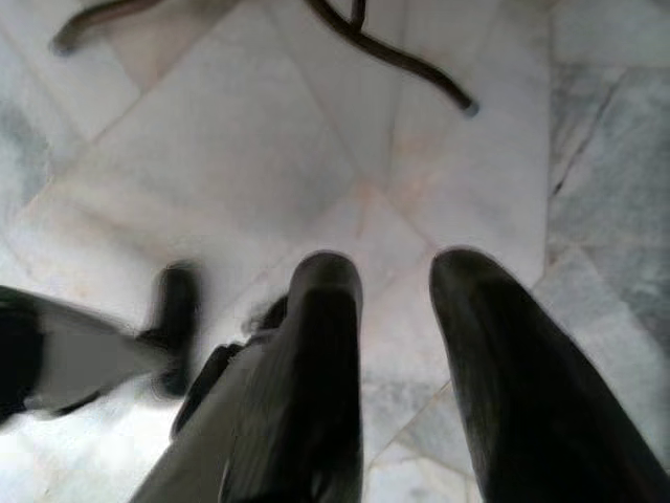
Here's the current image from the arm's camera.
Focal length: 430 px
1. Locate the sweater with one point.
no sweater in this image
